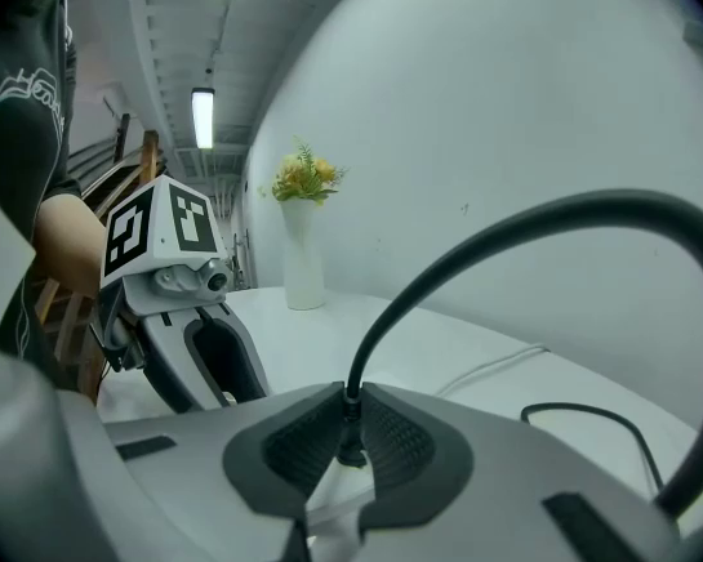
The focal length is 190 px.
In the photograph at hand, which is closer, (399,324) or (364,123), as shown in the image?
(399,324)

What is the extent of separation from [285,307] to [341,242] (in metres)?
0.346

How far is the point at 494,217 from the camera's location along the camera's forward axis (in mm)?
294

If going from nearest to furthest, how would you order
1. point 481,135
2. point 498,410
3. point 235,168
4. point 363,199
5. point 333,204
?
point 498,410, point 481,135, point 363,199, point 333,204, point 235,168

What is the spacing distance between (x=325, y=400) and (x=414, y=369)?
16.9cm

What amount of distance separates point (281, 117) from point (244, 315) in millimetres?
1540

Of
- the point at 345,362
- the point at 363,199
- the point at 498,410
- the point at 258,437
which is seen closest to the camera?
the point at 258,437

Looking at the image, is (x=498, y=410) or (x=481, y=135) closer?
(x=498, y=410)

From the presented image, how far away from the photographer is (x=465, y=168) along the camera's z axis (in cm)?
32.1

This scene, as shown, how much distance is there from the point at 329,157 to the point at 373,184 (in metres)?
0.314

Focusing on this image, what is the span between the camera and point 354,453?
10.4 centimetres

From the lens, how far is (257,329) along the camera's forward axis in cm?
34.4

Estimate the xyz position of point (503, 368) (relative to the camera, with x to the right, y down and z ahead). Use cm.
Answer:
(19.6, 11.0, 19.9)

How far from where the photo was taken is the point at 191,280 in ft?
0.410

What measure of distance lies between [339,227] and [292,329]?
0.468 metres

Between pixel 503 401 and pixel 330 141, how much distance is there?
0.905 m

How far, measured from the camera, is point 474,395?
0.553ft

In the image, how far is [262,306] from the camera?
472 mm

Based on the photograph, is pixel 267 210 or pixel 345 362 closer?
pixel 345 362

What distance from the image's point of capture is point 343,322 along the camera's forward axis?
0.368 meters

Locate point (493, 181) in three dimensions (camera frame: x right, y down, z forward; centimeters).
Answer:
(25.3, -18.1, 28.3)

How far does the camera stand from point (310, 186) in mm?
376

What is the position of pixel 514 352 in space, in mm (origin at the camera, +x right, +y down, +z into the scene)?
(239, 103, 227)
